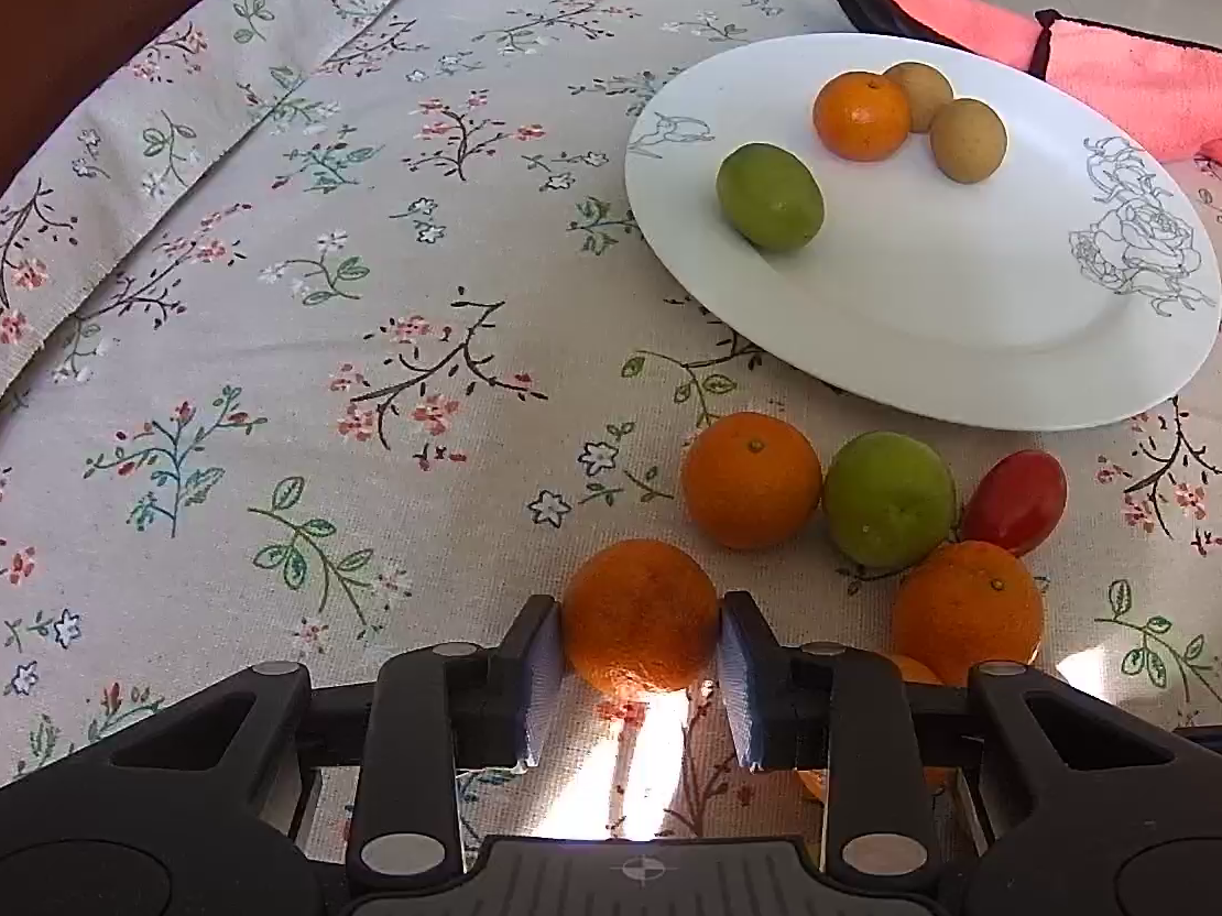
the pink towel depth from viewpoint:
0.272 metres
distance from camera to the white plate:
0.232 metres
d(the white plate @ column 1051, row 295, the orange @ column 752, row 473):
0.131 metres
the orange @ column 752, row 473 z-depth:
0.170 metres
